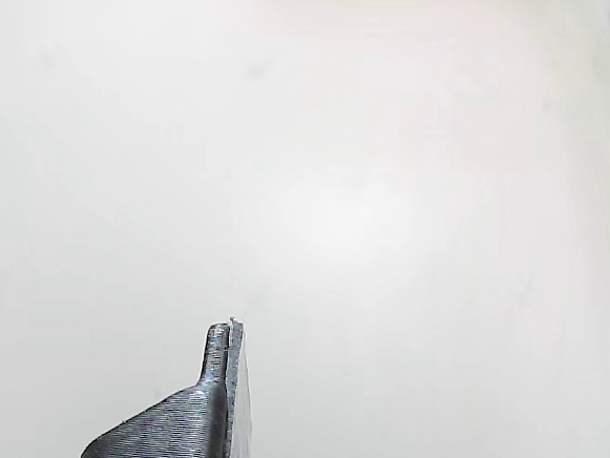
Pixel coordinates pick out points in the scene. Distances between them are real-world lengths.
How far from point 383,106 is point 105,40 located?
4.90 inches

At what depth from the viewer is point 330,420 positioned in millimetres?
233

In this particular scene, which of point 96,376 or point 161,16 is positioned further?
point 161,16

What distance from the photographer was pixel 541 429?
238 mm

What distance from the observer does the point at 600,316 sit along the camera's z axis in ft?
0.85

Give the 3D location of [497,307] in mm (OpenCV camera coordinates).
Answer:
(71, 29, 258)

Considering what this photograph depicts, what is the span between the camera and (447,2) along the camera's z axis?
0.32m

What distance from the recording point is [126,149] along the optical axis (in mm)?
271

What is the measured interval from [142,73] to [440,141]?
0.413ft

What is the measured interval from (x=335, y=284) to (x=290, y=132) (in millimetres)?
65

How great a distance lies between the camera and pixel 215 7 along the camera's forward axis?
0.31 metres

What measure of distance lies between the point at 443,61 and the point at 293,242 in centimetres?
11.1

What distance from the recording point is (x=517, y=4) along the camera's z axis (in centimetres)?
33.0

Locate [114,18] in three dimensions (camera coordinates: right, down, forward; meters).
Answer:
(-0.086, -0.095, 0.303)

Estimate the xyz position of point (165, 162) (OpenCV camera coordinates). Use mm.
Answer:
(-53, -25, 270)

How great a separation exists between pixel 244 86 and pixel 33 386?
0.475 feet

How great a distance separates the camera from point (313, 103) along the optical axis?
0.29m

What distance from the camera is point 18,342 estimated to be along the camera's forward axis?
0.23 metres

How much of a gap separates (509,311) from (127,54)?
7.42 inches
